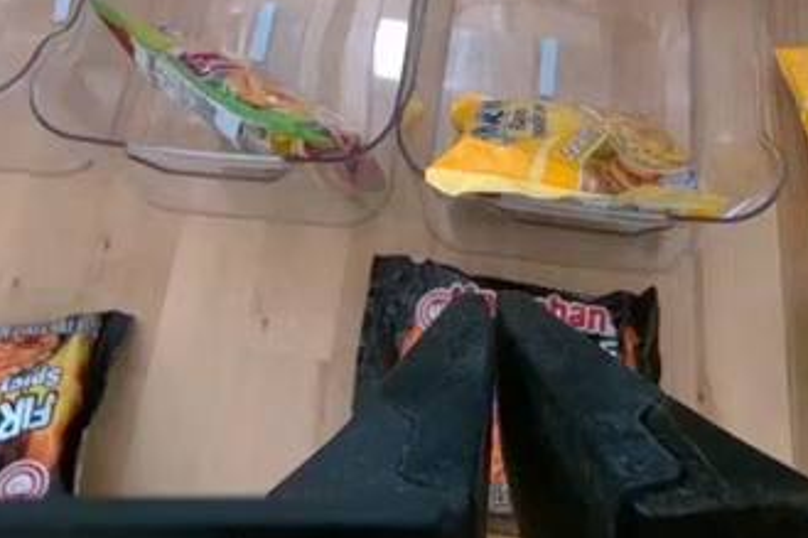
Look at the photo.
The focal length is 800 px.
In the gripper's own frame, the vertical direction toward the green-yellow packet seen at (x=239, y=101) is down.
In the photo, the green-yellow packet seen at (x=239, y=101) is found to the left of the gripper.
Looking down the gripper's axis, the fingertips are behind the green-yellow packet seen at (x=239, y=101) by 8.6 in.
